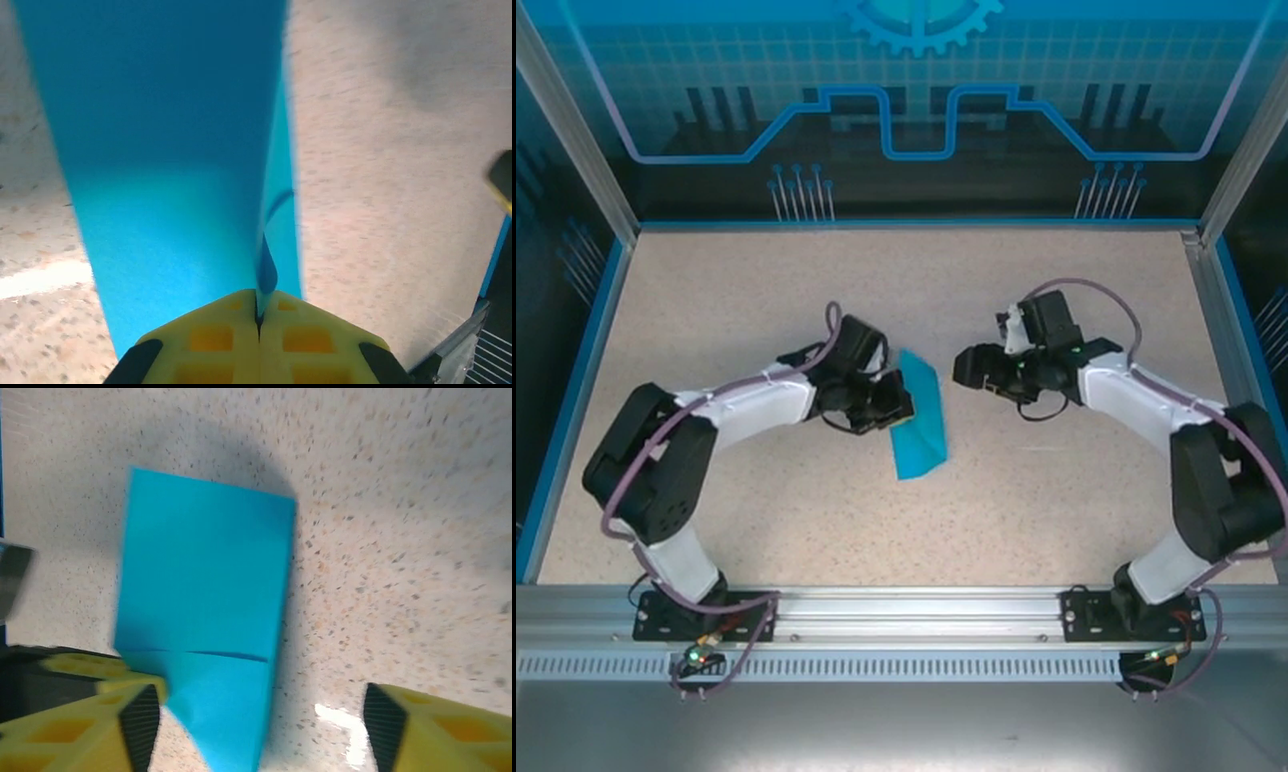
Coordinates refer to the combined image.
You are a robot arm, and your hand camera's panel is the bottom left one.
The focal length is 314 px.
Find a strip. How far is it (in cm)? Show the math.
Location: (204, 572)
Edges: (181, 724), (215, 482)
Apparent span = √((215 - 181)² + (724 - 482)²) = 244 px
Physical span ≈ 14.8 cm
Distance from the camera = focal length · physical span / apparent span = 314 · 14.8 / 244 = 19.0 cm
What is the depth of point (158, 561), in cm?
18.3
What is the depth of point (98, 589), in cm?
34.8
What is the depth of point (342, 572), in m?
0.174
